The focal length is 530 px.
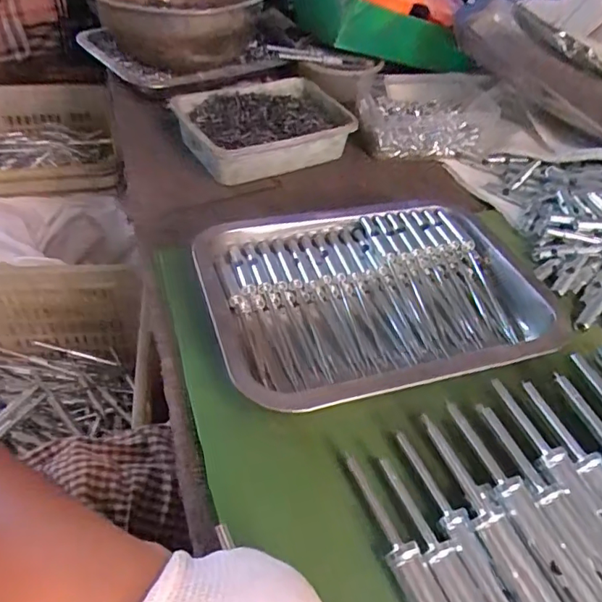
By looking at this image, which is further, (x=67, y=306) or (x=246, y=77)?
(x=67, y=306)

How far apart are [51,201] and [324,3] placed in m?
0.655

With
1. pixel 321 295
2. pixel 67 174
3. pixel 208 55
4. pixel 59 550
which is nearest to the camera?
pixel 59 550

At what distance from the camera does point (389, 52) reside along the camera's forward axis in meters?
0.706

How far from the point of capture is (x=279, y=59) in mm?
701

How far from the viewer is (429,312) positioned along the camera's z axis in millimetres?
473

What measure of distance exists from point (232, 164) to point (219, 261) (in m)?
0.138

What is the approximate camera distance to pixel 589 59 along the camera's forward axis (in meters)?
0.693

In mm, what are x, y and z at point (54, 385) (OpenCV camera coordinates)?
(-410, 141, 876)

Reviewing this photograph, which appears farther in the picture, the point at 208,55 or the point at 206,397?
the point at 208,55

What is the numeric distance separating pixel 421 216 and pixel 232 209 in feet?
0.592

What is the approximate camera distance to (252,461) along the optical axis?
0.329 metres

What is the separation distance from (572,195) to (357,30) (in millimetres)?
350

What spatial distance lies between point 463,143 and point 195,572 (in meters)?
0.551

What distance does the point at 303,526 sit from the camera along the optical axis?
30.7cm

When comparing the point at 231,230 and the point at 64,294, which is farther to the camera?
the point at 64,294

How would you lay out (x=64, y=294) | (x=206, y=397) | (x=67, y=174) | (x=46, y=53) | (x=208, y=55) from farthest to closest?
(x=46, y=53), (x=67, y=174), (x=64, y=294), (x=208, y=55), (x=206, y=397)

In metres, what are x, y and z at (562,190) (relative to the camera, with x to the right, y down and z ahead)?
(0.268, -0.113, 0.545)

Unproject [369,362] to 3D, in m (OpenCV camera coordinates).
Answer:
(0.051, 0.046, 0.396)

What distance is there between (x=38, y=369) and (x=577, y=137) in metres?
0.870

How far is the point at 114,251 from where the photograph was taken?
1015 mm

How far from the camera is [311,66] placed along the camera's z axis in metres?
0.690

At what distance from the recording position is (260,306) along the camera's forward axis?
41.4cm
